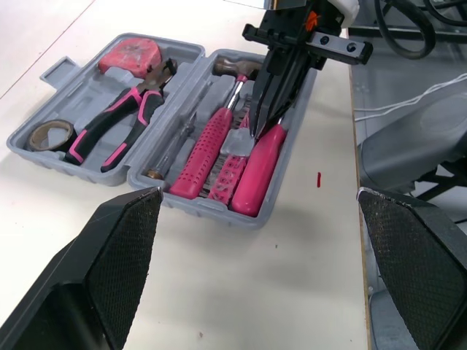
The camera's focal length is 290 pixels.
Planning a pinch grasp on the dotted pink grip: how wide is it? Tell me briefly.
It's about 0.9 in across.
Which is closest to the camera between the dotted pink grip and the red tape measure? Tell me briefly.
The dotted pink grip is closer.
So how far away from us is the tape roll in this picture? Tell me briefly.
About 10.6 in from the camera.
